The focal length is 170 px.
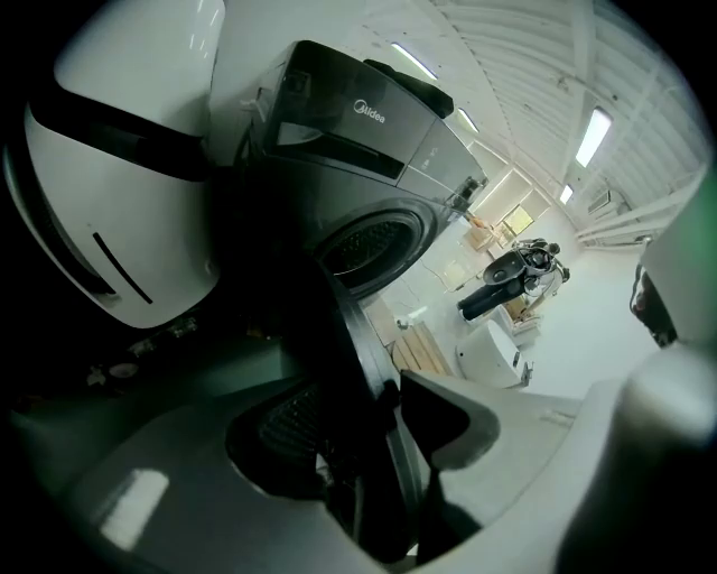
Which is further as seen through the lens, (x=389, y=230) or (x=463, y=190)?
(x=389, y=230)

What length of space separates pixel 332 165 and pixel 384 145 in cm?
8.0

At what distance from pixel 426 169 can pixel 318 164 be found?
0.635 ft

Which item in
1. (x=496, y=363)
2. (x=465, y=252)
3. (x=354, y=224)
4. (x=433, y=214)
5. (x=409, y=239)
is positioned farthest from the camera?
(x=465, y=252)

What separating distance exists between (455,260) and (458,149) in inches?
124.27

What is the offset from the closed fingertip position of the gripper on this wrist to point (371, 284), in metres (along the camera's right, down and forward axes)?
(0.034, -0.078, 0.580)

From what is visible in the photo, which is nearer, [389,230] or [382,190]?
[382,190]

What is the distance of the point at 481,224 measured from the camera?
3767 millimetres

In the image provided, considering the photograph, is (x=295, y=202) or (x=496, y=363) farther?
(x=496, y=363)

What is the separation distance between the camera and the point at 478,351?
1.374 metres

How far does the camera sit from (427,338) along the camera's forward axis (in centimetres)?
142.0

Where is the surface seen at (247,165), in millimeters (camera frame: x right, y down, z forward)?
(-147, -161, 164)

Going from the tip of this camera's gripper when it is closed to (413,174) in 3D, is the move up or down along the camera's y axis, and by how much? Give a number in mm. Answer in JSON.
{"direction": "up", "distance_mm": 259}

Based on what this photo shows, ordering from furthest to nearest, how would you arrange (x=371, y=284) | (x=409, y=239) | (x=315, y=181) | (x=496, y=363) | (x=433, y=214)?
(x=496, y=363) > (x=371, y=284) > (x=409, y=239) > (x=433, y=214) > (x=315, y=181)

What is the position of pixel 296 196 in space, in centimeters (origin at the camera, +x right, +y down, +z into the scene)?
(-9.3, -13.5, 21.8)

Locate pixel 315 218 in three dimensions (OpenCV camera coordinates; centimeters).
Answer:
(-7.6, -12.1, 26.6)

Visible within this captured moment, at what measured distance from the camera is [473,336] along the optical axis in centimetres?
148.5

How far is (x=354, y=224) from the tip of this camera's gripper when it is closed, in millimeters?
281

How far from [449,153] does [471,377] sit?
1931 mm

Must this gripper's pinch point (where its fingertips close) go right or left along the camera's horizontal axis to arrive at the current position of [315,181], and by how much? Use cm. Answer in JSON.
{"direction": "left", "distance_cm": 7.2}

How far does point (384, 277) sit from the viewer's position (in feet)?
2.260

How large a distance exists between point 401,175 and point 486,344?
1.672 meters

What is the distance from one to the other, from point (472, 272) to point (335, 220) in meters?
3.582

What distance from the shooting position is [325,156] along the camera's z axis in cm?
18.2

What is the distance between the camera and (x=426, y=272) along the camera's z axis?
7.127 ft

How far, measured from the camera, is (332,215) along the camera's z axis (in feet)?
0.909

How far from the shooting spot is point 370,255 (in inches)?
25.83
